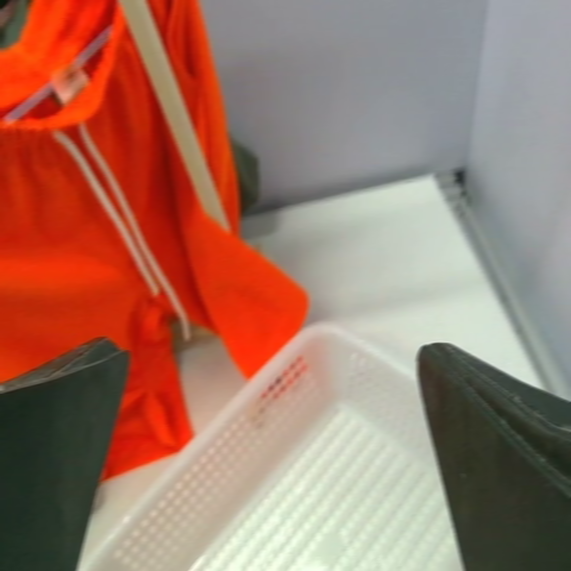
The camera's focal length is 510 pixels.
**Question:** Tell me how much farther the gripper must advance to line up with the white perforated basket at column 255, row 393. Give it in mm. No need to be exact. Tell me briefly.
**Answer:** Around 162 millimeters forward.

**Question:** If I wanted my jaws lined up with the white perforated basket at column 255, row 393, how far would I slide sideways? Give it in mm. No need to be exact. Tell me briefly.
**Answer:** Something like 22 millimeters left.

